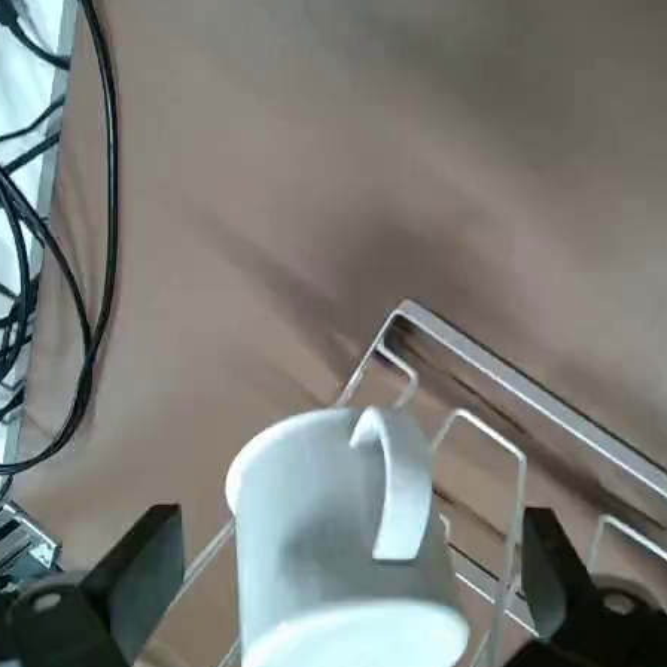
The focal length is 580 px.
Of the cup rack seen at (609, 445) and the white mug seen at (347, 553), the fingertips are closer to the white mug.
